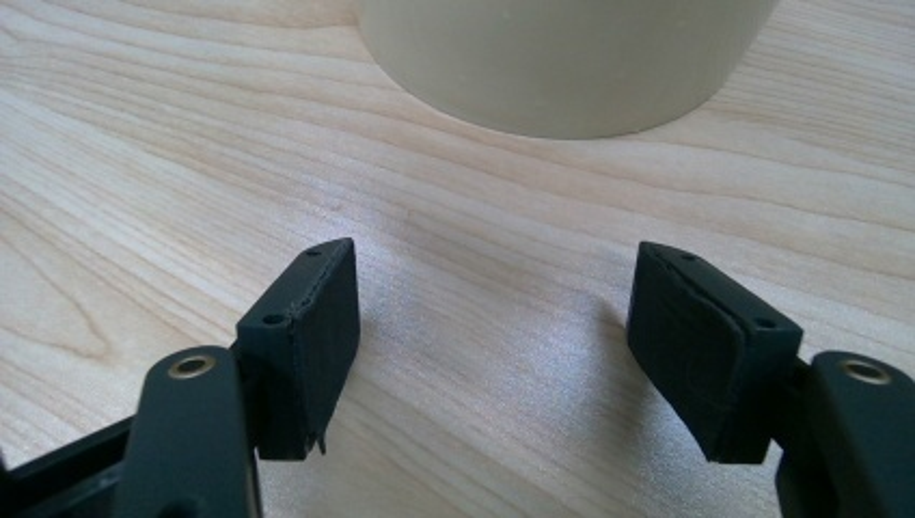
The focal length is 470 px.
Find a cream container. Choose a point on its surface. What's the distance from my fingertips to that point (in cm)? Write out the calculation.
Where the fingertips would meet: pixel (493, 286), depth ≈ 11.2 cm
Cream container: pixel (562, 59), depth ≈ 11.2 cm
Forward = object depth - fingertip depth = 11.2 - 11.2 = 0.0 cm
Right of the fingertips ≈ 1.7 cm
Down from the fingertips ≈ -5.4 cm
Distance = sqrt(forward^2 + right^2 + down^2) = sqrt(0.0^2 + 1.7^2 + (-5.4)^2) = 5.7 cm
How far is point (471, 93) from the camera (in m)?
0.127
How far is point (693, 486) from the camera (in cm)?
9.1
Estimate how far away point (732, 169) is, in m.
0.130
